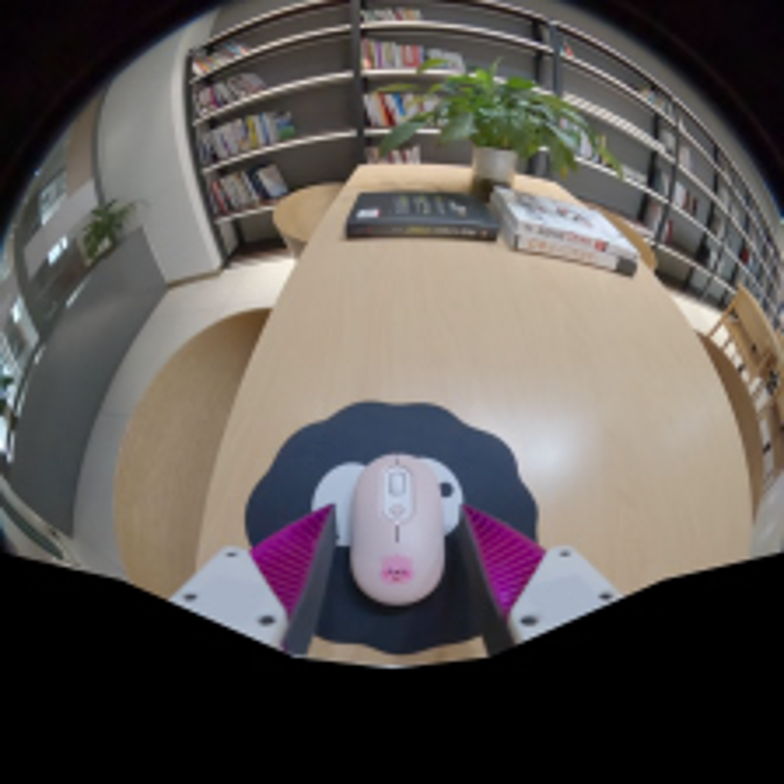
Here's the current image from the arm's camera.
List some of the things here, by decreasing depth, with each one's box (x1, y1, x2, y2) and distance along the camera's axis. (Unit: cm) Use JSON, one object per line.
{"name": "white book", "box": [256, 164, 287, 200], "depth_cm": 152.1}
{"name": "wooden chair", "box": [273, 182, 343, 259], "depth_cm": 72.5}
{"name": "black book", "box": [346, 192, 500, 242], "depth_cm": 44.2}
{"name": "white book", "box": [500, 214, 637, 276], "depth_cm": 41.3}
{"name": "white book", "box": [490, 186, 637, 262], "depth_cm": 40.7}
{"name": "dark mouse pad", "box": [245, 402, 539, 654], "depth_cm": 22.4}

